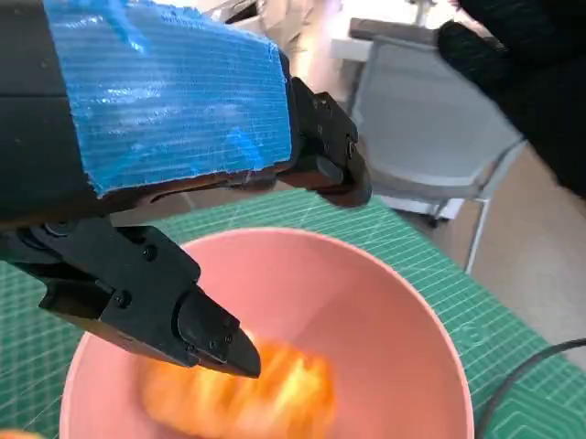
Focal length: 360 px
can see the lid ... No.
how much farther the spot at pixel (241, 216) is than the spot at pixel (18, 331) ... 14.5 centimeters.
